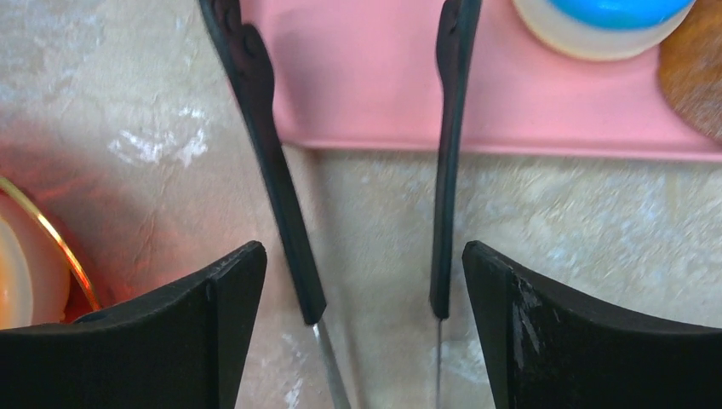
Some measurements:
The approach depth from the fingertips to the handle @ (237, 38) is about 4.7 centimeters.
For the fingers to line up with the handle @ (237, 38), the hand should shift 4.5 centimeters left.
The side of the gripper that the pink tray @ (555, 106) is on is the right.
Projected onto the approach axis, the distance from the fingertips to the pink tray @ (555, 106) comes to 4.9 centimeters.
